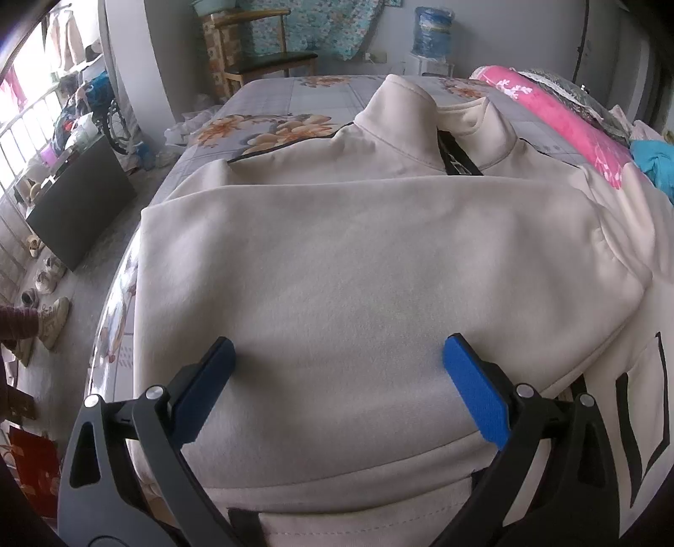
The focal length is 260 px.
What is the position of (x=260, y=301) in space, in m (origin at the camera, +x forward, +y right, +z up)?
(0.112, -0.035, -0.015)

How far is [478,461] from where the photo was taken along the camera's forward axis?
0.076m

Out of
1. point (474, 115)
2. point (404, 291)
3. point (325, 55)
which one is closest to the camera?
point (404, 291)

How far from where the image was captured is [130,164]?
1105mm

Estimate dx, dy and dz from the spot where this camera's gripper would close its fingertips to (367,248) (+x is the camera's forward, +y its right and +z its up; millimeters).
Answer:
(0, 15, 45)

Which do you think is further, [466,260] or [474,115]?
[474,115]

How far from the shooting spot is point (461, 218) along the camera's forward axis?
5.66 inches

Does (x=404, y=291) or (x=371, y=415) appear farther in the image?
(x=404, y=291)

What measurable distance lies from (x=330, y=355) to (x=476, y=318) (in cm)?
7.1

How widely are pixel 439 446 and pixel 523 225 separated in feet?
0.480

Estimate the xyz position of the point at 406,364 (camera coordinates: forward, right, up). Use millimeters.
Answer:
(97, 27, -39)

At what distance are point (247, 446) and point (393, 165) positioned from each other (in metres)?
0.199

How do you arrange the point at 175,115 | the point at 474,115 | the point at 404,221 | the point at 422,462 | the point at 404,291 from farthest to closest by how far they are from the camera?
the point at 175,115, the point at 474,115, the point at 404,221, the point at 404,291, the point at 422,462

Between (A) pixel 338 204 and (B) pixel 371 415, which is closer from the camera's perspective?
(B) pixel 371 415

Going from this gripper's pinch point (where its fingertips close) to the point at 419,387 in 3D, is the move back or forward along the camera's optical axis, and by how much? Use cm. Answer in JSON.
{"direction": "back", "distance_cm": 3.9}

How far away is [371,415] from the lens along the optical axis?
8.5 cm

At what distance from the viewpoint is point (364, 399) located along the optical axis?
89 mm

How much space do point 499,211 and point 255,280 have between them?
0.511 feet

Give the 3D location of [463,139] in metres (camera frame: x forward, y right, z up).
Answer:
(0.214, 0.124, 0.129)

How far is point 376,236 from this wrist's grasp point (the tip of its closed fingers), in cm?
5.5

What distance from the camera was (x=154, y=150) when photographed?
1162mm

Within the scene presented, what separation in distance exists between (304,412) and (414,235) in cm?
10.3

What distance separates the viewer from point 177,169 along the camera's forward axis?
0.723ft

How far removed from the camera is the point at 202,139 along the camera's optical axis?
0.254 m

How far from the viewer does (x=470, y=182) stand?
0.509ft

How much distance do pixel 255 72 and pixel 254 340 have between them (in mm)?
1206

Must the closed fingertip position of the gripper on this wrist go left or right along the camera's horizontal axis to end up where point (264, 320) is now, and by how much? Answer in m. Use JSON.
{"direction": "left", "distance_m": 0.032}
